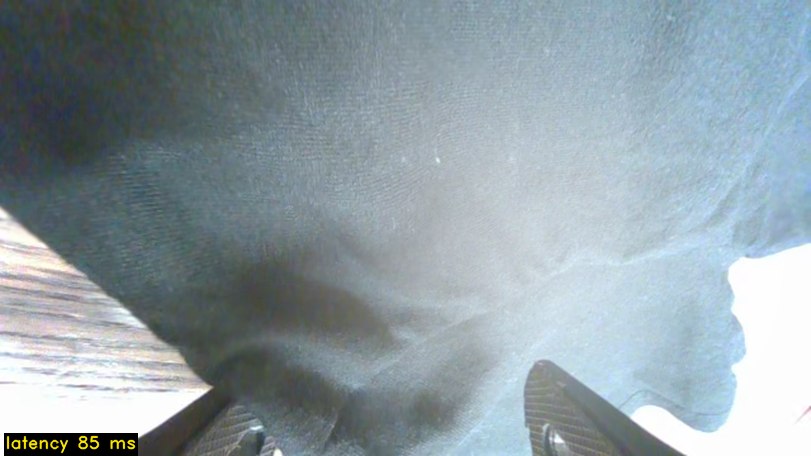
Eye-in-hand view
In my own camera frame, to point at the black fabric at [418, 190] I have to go up.
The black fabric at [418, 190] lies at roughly 9.7 cm from the camera.
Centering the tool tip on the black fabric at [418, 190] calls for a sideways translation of 0.4 cm right.
